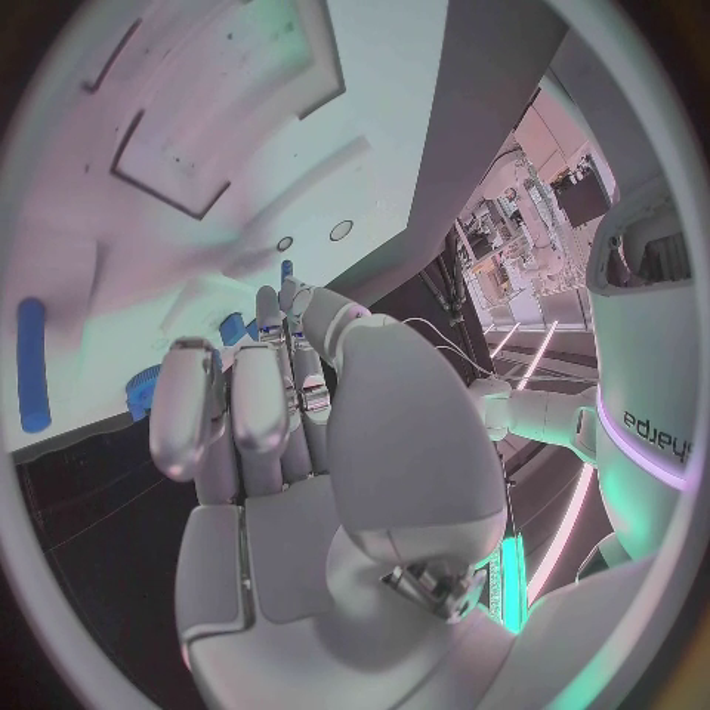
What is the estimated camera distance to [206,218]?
73 millimetres

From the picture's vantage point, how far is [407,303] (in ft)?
2.156

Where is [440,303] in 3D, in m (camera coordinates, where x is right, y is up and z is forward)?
(0.327, 0.143, 0.656)

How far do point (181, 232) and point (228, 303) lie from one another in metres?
0.082

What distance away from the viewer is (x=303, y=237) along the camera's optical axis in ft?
0.450

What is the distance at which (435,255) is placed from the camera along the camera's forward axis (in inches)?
21.37

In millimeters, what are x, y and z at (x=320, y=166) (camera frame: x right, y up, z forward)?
(-15, 82, 90)

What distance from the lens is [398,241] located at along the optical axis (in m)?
0.271

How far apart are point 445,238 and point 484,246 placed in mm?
3341

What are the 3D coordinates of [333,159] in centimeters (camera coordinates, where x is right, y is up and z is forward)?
(-0.8, 8.7, 9.0)

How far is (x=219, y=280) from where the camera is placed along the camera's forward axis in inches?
4.65

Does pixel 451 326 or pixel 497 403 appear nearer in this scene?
pixel 497 403

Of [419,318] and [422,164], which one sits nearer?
[422,164]

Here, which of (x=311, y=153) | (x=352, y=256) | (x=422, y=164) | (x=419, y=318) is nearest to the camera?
(x=311, y=153)

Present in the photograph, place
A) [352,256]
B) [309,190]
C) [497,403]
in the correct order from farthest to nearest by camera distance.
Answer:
[497,403] > [352,256] > [309,190]

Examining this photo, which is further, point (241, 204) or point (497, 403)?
point (497, 403)

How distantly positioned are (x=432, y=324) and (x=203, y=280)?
26.54 inches

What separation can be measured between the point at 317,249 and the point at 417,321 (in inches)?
22.10

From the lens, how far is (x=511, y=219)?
2255 millimetres

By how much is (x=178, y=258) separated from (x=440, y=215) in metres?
0.325

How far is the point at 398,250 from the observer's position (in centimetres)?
30.9

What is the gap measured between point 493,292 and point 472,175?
3.667 m

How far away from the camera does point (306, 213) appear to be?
0.117 metres
